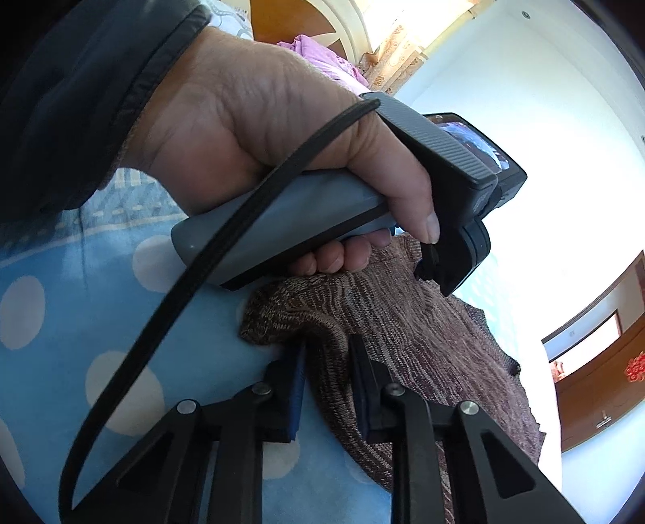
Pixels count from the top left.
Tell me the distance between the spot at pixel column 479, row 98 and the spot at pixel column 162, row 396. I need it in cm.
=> Approximately 256.8 cm.
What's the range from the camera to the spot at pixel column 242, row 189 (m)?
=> Approximately 0.087 m.
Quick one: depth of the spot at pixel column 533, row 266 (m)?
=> Approximately 1.577 m.
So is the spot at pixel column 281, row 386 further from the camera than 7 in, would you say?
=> No.
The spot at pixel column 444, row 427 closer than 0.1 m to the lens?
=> Yes.
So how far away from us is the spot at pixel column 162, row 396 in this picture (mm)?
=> Approximately 68 mm.
